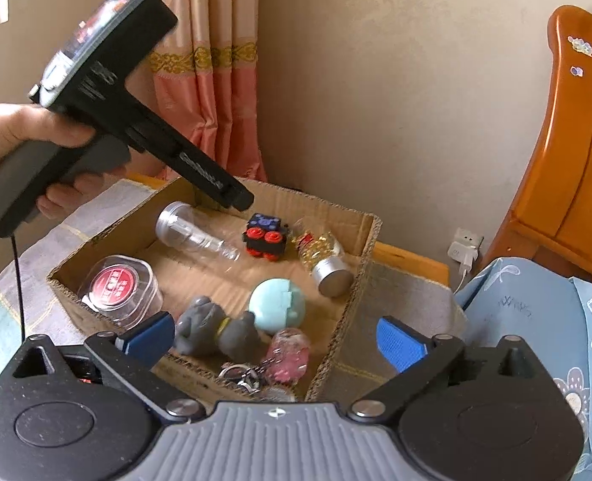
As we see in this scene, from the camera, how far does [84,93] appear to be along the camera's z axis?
118 millimetres

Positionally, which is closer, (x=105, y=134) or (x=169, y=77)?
(x=105, y=134)

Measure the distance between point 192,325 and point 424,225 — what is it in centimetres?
82.5

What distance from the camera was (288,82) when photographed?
0.845 meters

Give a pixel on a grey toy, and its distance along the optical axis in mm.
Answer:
[211, 330], 244 mm

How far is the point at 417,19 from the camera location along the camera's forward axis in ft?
1.948

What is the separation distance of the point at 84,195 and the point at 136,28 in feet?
0.372

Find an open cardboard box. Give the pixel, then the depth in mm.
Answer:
(366, 249), 307 mm

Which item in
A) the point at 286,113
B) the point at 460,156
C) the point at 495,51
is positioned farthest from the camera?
the point at 286,113

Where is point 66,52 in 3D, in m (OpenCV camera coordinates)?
(-0.124, -0.105, 0.115)

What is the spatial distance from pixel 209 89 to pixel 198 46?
104 millimetres

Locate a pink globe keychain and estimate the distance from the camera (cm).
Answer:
[290,353], 23.5 cm

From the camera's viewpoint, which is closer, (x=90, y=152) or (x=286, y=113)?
(x=90, y=152)

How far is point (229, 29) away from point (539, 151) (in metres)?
0.719

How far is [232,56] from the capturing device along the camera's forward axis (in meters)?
0.630

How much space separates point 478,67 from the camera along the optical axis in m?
0.591

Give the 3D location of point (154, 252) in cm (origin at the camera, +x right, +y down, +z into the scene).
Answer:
(-16.9, 1.5, 35.2)

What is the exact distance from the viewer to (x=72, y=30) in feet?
1.342

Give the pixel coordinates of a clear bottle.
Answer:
(195, 234)

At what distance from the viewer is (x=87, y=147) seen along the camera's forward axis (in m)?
0.150

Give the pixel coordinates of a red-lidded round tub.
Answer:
(120, 287)

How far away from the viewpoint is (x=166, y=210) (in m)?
0.333

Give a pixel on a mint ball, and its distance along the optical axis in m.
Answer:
[277, 304], 0.283 m
